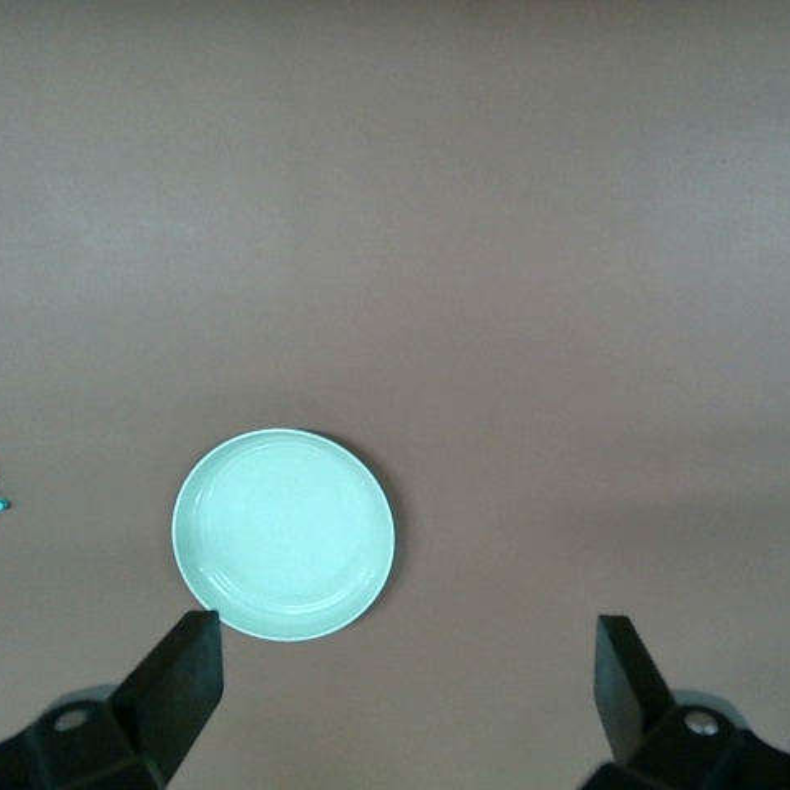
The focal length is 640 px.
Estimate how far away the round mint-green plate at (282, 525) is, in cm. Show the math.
Actual size: about 19.7 cm
Opposite edges: (173, 534), (394, 534)
Apparent size = 394 - 173 = 221 px
Distance from the camera = focal length * actual size / apparent size = 640 * 19.7 / 221 = 57.0 cm
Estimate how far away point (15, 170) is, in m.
0.541
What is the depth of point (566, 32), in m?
0.534
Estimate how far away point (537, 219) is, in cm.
55.5
